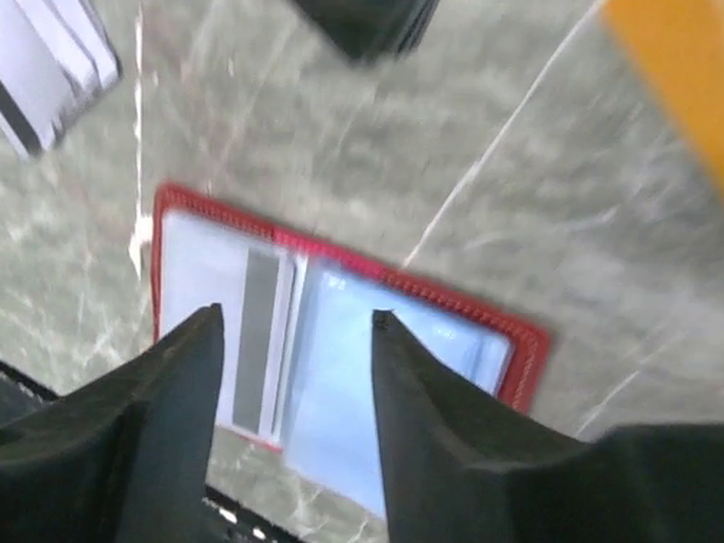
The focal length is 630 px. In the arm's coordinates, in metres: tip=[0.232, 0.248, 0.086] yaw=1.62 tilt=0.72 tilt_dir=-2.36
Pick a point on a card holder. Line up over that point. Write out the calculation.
Card holder: at (299, 290)
Spot straight below the gripper: (412, 231)
Error right in the picture: about -0.040 m
Error up in the picture: about -0.027 m
Picture right, in the arm's axes = (cos(yaw), sin(yaw)) = (cos(1.62), sin(1.62)) = (-0.049, 0.999)
Picture up, in the arm's axes = (-sin(yaw), cos(yaw)) = (-0.999, -0.049)
Move = error right * picture right + error up * picture up = -0.040 * (-0.049, 0.999) + (-0.027) * (-0.999, -0.049) = (0.029, -0.039) m
Goal = tip + move = (0.232, 0.248) + (0.029, -0.039) = (0.261, 0.209) m
Distance to move = sqrt(0.029^2 + (-0.039)^2) = 0.049 m
Lined up before the move (within 0.02 m)? 0.049 >= 0.02, so no
